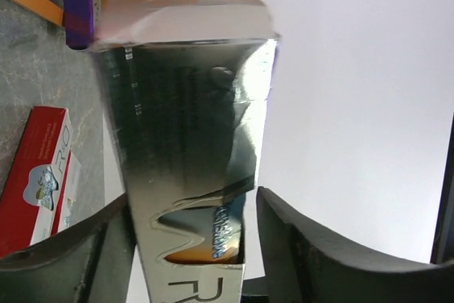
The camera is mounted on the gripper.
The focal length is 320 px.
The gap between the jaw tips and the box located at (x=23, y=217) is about 24.5cm.
